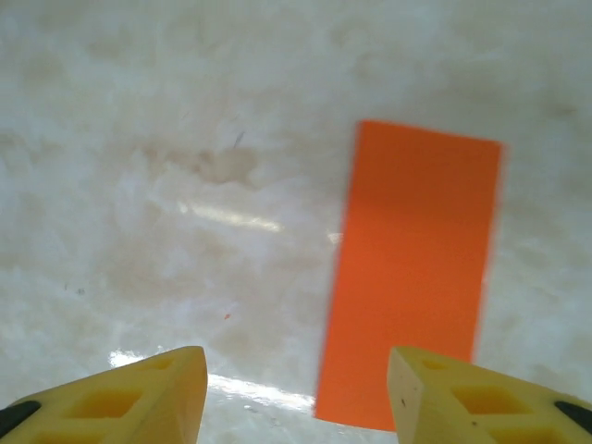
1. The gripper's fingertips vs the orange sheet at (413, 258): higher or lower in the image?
In the image, the gripper's fingertips appear lower than the orange sheet at (413, 258).
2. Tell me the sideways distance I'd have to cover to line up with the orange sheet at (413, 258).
The lateral move that lines the hand up with the orange sheet at (413, 258) is 0.076 m to the right.
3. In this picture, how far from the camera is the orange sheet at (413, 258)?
Seen from the camera, the orange sheet at (413, 258) lies at a depth of 0.235 m.
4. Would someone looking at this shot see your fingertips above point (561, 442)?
Yes.
